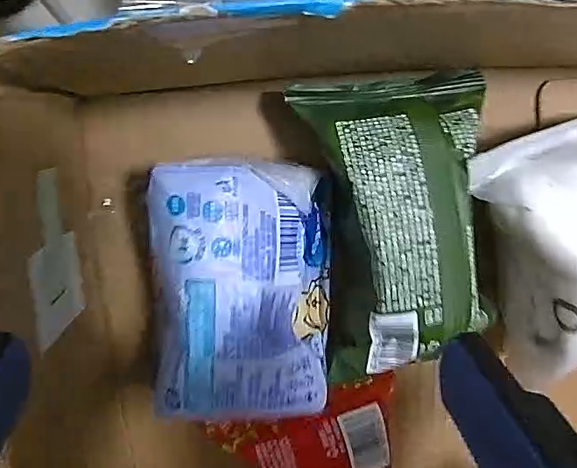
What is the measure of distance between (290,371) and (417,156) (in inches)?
3.38

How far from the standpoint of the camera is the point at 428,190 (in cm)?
17.3

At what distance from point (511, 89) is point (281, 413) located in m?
0.162

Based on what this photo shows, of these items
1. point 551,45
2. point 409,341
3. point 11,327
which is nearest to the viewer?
point 11,327

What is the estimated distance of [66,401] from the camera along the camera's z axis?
0.499 ft

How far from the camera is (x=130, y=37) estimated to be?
0.101 m

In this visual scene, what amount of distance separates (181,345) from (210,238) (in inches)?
1.45

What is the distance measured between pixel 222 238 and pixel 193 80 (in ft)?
0.179

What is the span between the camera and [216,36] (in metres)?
0.111

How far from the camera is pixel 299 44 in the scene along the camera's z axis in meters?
0.129

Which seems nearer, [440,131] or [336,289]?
[440,131]

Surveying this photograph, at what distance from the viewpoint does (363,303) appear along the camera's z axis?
7.34 inches

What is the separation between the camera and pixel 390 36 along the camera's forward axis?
0.429ft

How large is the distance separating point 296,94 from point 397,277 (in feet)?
0.234

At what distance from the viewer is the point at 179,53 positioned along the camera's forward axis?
125 mm

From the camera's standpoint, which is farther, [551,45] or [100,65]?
[551,45]

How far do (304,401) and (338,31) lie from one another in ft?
0.428

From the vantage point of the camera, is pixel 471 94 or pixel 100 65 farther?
pixel 471 94

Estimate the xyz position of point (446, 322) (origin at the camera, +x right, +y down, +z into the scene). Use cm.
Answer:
(5.6, 3.2, 18.3)

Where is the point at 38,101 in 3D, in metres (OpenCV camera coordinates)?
(-0.072, -0.038, 0.140)

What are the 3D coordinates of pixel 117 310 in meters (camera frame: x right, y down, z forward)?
(-0.068, 0.032, 0.209)

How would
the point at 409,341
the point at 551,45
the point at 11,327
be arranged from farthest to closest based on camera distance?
1. the point at 409,341
2. the point at 551,45
3. the point at 11,327

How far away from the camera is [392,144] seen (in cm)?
17.4
